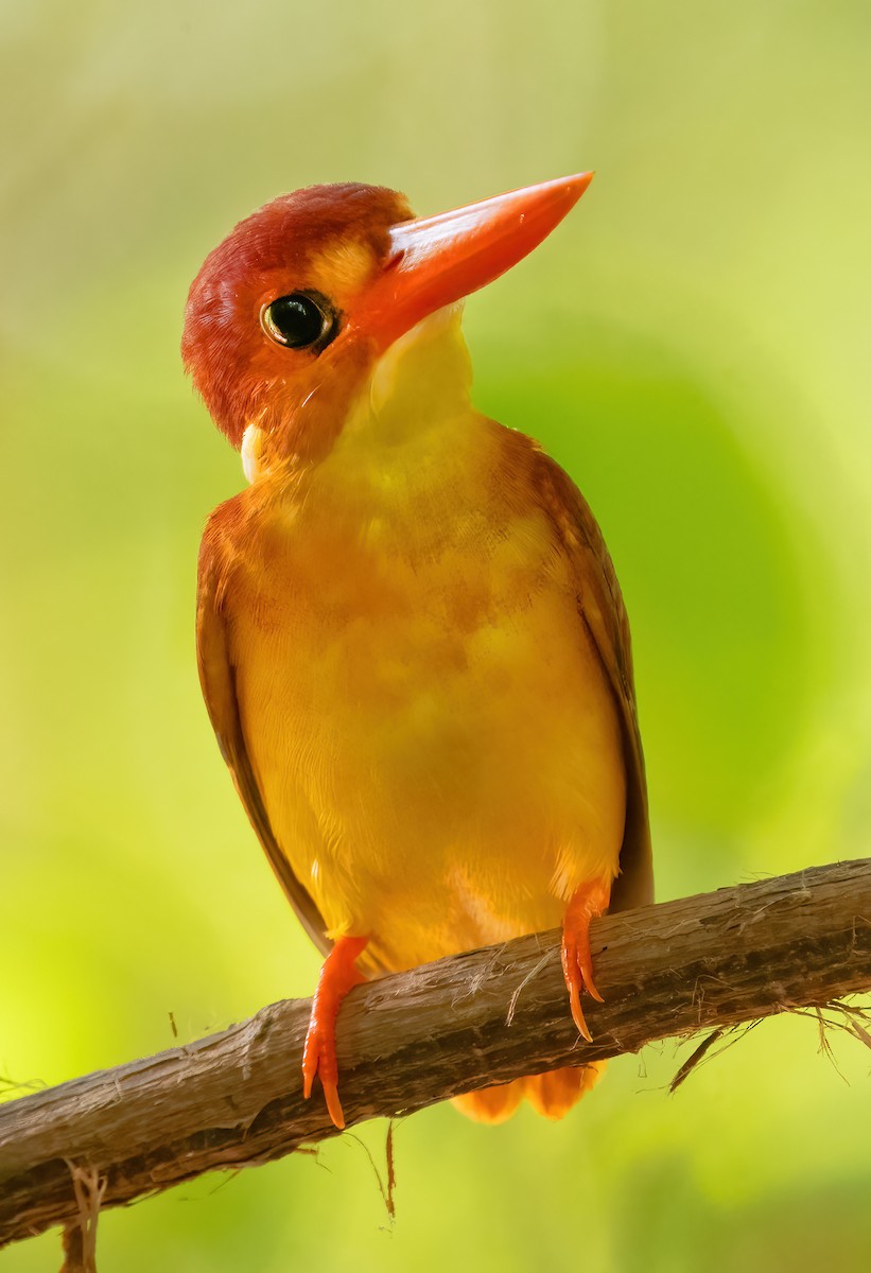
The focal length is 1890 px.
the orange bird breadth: 4.8 cm
